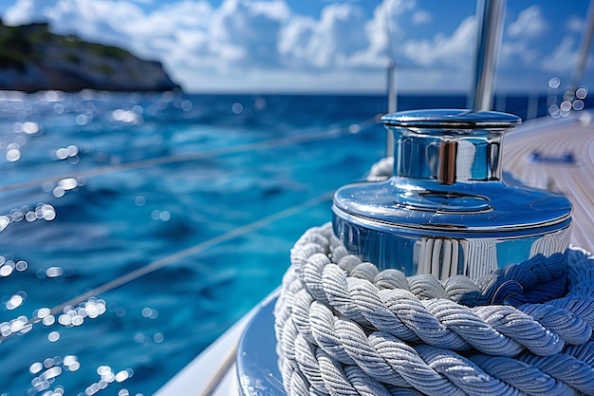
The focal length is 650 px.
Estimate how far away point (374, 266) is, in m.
0.41
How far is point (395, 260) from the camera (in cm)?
40.4
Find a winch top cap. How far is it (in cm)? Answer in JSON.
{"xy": [452, 119], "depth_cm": 41.2}
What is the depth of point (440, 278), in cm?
39.6
